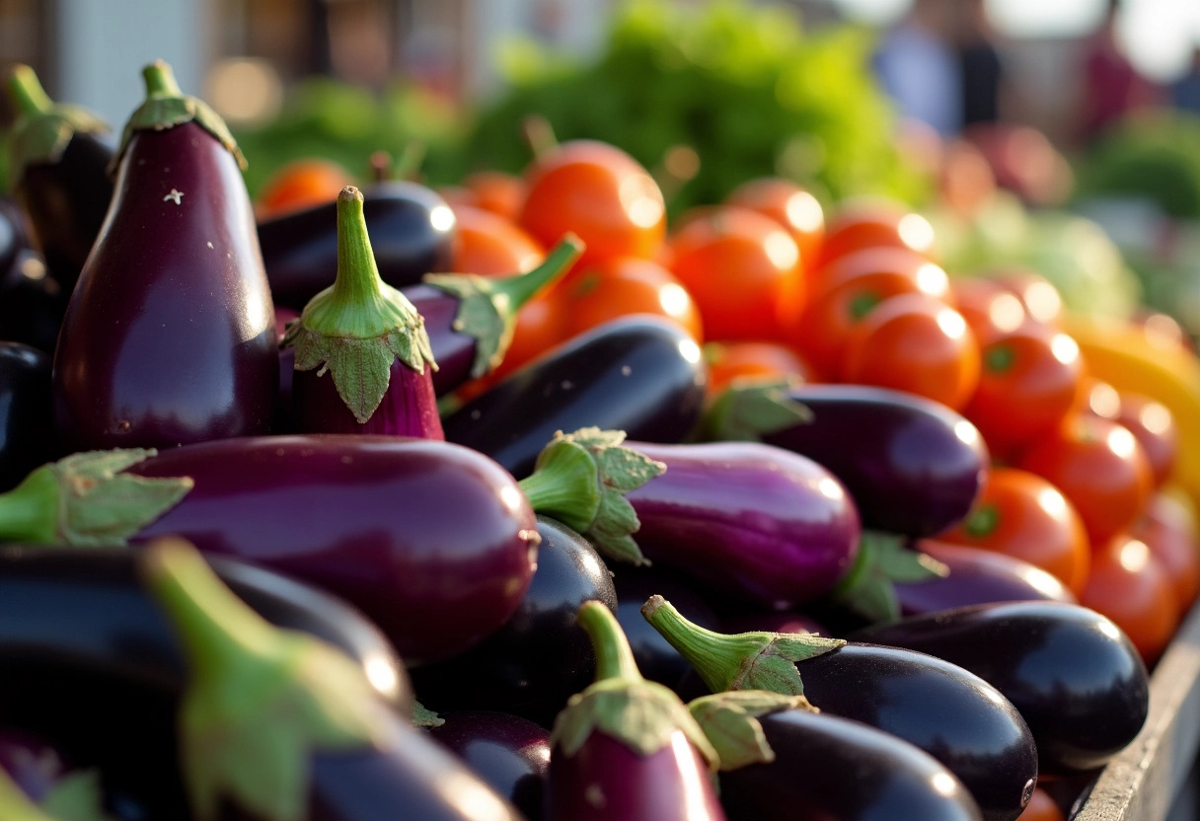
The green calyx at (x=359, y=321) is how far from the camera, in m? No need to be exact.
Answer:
0.65 metres.
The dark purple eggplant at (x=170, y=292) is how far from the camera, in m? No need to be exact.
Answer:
0.63 metres.
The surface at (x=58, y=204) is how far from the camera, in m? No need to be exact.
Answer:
0.78 metres.
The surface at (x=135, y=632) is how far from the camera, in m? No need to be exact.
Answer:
0.51 metres.
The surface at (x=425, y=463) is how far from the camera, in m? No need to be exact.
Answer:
0.58 metres.
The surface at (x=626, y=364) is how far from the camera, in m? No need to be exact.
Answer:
0.78 metres.
